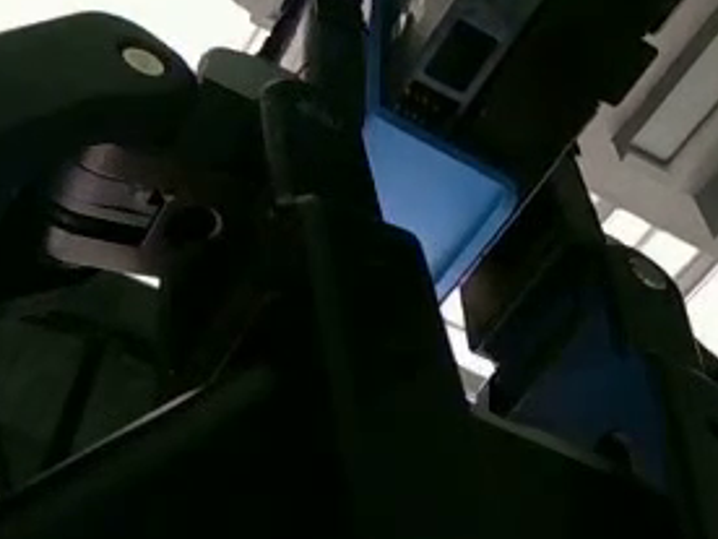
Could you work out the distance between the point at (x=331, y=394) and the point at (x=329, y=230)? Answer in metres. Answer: 0.020 metres.
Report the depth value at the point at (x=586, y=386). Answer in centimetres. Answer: 11.3 centimetres.
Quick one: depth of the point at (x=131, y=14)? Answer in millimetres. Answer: 280 millimetres.
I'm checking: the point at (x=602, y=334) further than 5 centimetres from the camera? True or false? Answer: True.
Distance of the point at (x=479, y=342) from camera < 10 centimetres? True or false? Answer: False.
